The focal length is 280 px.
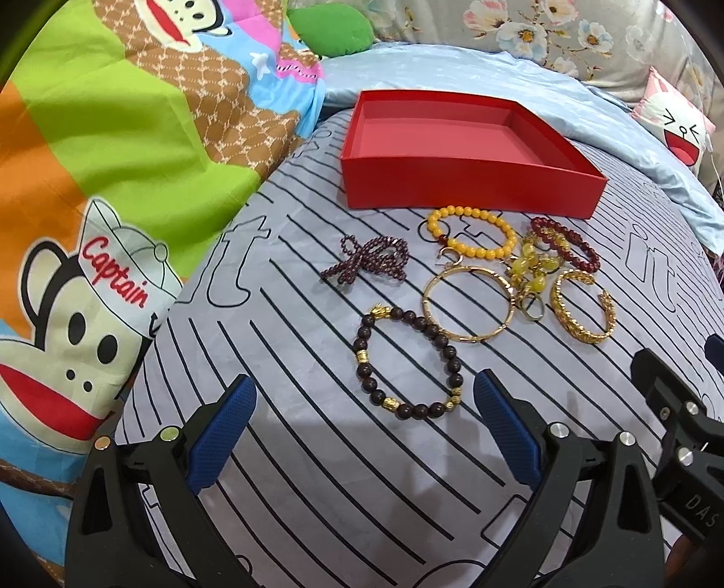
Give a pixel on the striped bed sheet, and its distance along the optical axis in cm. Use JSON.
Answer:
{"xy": [316, 452], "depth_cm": 12.4}

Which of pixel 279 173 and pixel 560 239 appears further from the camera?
pixel 279 173

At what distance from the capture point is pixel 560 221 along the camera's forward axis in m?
0.21

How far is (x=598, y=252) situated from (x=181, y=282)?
38.7 cm

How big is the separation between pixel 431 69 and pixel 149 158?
0.61 m

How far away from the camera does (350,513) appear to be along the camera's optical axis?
0.342 ft

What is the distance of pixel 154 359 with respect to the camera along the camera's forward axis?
0.517 feet

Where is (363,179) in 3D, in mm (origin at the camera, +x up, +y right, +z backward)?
(91, 1, -209)

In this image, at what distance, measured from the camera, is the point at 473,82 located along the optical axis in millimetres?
408

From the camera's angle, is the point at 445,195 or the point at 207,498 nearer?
the point at 207,498

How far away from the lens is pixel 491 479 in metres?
0.11

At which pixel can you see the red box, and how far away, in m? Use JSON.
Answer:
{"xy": [470, 190], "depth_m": 0.207}

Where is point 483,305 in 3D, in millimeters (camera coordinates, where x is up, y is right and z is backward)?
(-7, 78, -167)

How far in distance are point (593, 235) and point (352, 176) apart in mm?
234

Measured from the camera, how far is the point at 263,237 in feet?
0.71

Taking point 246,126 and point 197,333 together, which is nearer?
point 197,333

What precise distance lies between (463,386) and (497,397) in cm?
5.3

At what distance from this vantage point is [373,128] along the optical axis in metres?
0.34

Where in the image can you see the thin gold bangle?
(469, 305)

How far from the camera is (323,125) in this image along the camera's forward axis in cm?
36.2
